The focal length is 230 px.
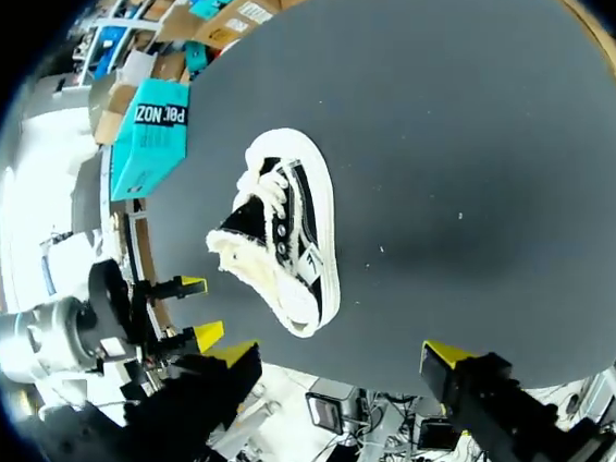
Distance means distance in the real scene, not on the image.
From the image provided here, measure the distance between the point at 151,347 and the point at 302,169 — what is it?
0.261m

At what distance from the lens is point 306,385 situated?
135.5 cm

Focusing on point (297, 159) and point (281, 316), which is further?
point (281, 316)

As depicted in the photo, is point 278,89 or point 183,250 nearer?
point 278,89

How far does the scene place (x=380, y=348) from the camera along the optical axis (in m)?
0.260

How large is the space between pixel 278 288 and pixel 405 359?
19.0 centimetres

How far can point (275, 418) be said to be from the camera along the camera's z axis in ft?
5.396

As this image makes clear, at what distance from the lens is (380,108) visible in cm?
23.1

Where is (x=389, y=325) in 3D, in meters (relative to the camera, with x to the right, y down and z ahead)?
(0.099, 0.115, 0.251)

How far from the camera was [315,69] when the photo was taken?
0.886 ft

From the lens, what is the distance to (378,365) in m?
0.263

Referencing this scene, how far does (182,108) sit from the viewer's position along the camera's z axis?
45.2cm

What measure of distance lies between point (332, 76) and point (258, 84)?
144mm

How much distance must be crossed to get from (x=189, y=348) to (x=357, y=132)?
0.304 m

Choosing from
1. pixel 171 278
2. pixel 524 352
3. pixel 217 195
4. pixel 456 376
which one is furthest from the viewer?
pixel 171 278

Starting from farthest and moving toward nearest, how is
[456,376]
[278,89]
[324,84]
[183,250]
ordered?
[183,250]
[278,89]
[324,84]
[456,376]

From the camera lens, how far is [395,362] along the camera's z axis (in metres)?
0.249

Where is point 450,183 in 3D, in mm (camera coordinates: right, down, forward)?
(144, -53, 200)

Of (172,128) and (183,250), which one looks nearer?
(172,128)

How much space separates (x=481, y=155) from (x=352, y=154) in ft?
0.486

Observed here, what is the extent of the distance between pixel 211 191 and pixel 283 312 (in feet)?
0.907

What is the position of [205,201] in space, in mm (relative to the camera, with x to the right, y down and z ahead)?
(-210, -65, 431)

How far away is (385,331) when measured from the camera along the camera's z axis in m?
0.254
